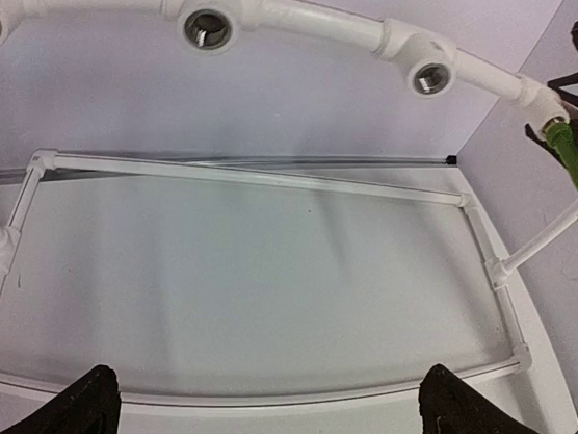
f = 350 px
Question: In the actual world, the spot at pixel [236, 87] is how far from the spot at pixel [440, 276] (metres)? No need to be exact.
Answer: Approx. 0.50 metres.

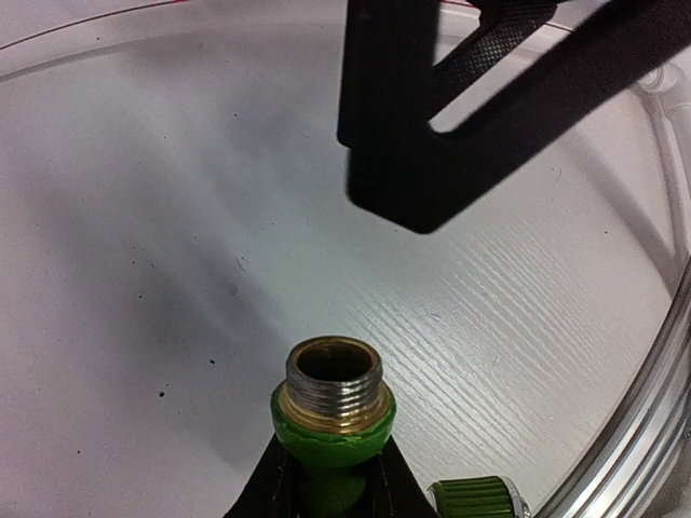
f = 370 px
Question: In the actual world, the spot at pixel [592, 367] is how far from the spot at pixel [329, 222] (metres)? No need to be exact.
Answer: Approx. 0.19 metres.

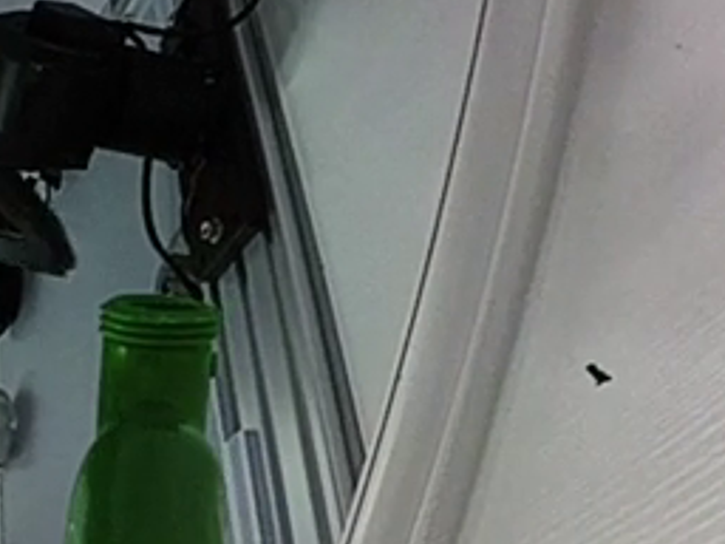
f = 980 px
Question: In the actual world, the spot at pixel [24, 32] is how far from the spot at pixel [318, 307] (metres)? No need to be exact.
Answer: Approx. 0.21 metres.

